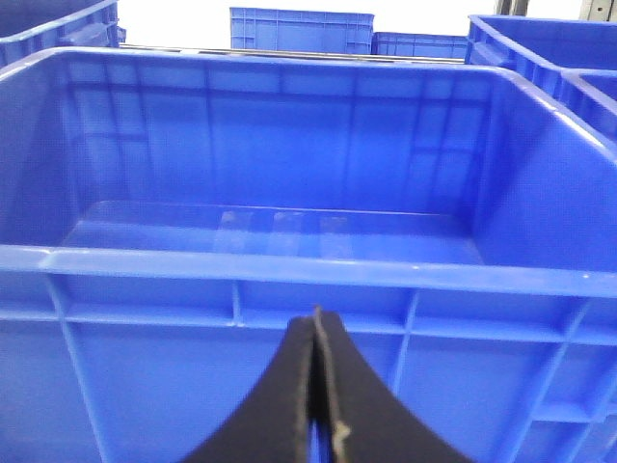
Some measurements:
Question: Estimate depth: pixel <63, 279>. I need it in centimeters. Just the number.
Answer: 17.8

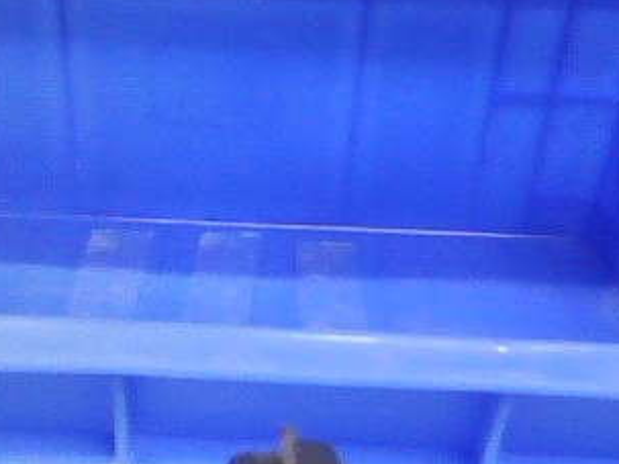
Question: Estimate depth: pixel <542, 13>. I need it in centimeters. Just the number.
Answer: 44.4

